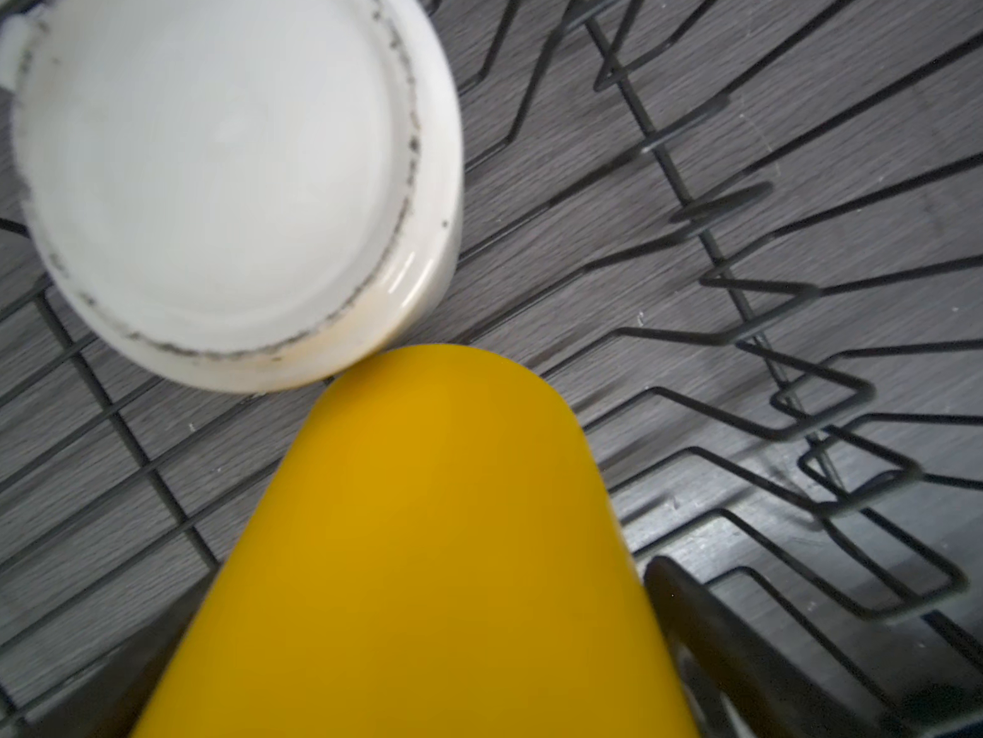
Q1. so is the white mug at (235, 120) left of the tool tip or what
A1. yes

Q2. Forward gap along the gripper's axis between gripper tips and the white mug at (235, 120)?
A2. around 0.4 in

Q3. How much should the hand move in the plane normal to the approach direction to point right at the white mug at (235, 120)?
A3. left: 1.2 in and up: 3.4 in

